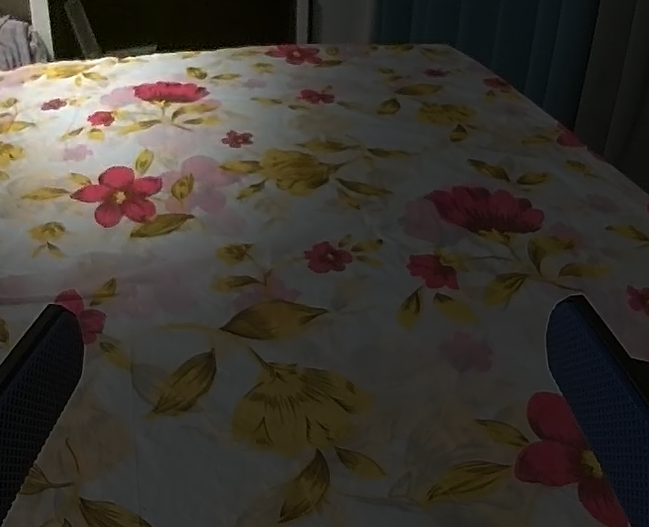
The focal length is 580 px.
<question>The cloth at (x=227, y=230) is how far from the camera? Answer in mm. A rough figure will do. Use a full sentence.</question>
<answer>The cloth at (x=227, y=230) is at a depth of 381 mm.</answer>
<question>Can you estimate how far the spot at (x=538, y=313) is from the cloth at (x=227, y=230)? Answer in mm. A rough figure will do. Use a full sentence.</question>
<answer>Going straight from the cloth at (x=227, y=230) to the spot at (x=538, y=313) covers 207 mm.</answer>
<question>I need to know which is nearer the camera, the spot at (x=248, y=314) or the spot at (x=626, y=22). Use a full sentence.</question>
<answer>Looking at the spot at (x=248, y=314) and the spot at (x=626, y=22), the camera sits closer to the spot at (x=248, y=314).</answer>
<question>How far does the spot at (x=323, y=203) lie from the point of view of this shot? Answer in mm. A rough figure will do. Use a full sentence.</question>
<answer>Seen from the camera, the spot at (x=323, y=203) lies at a depth of 414 mm.</answer>
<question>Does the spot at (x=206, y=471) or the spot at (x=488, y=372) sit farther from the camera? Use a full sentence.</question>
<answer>Of the spot at (x=206, y=471) and the spot at (x=488, y=372), the one with the larger depth is the spot at (x=488, y=372).</answer>
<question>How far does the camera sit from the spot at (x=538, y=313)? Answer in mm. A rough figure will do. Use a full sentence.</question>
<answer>From the lens, the spot at (x=538, y=313) is about 326 mm away.</answer>
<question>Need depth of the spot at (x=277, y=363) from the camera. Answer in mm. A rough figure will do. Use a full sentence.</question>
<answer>From where the picture was taken, the spot at (x=277, y=363) is about 293 mm away.</answer>
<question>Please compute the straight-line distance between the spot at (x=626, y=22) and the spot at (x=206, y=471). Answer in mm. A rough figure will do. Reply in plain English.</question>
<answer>Straight-line distance, the spot at (x=626, y=22) to the spot at (x=206, y=471): 653 mm.</answer>
